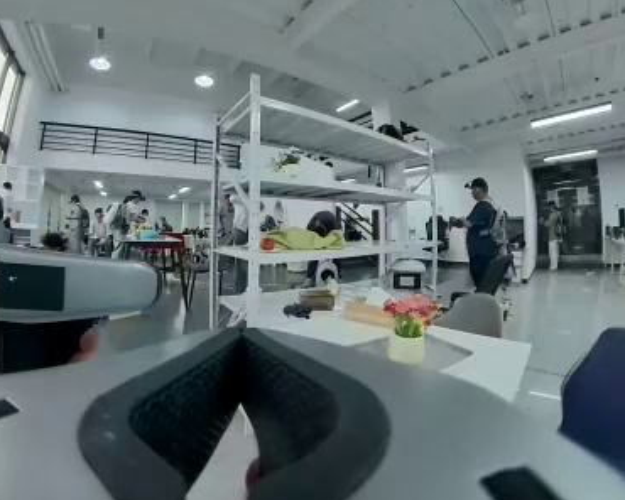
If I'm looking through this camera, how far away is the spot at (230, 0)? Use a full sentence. The z-distance from the camera to the spot at (230, 0) is 4.5 ft.
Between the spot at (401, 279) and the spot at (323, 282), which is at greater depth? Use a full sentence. Comparing how far the spot at (401, 279) and the spot at (323, 282) are from the camera, the farther is the spot at (323, 282).
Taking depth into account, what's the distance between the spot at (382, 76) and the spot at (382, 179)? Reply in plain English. Straight-line distance, the spot at (382, 76) to the spot at (382, 179): 4.1 ft.
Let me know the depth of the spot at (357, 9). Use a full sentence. The spot at (357, 9) lies at roughly 5.3 ft from the camera.
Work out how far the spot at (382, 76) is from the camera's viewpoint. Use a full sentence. The estimated depth of the spot at (382, 76) from the camera is 8.9 ft.
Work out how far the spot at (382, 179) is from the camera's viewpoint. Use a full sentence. Seen from the camera, the spot at (382, 179) lies at a depth of 9.7 ft.
